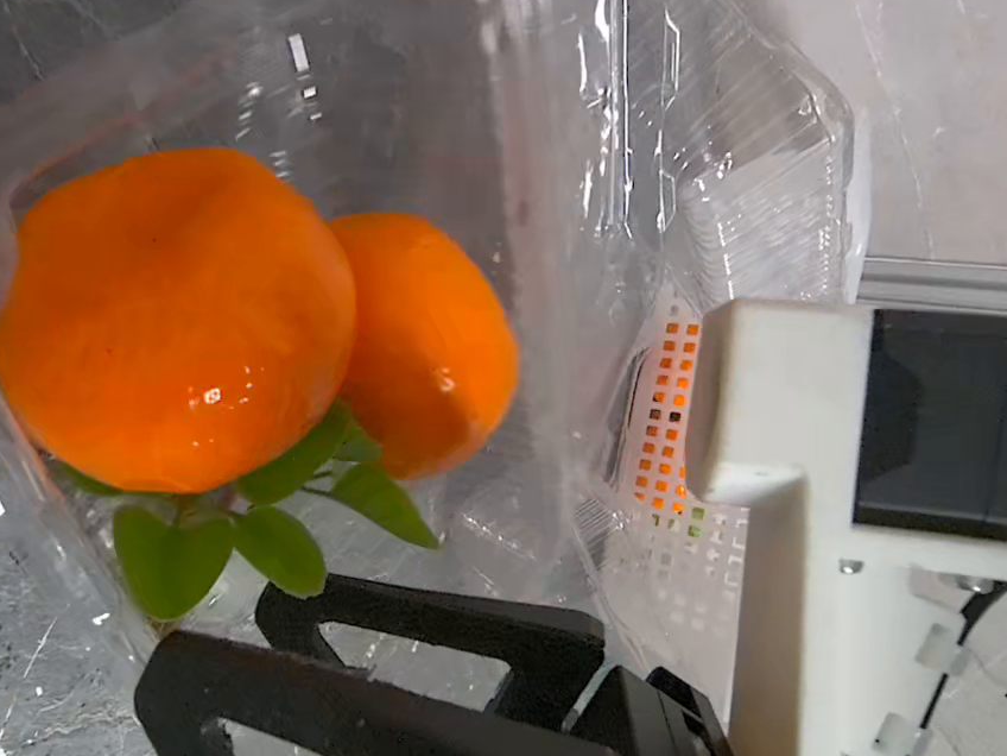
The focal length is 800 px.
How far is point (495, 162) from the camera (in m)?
0.32
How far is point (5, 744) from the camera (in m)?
0.18
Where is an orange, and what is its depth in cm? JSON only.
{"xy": [171, 332], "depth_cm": 12.6}
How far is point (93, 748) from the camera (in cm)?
20.2
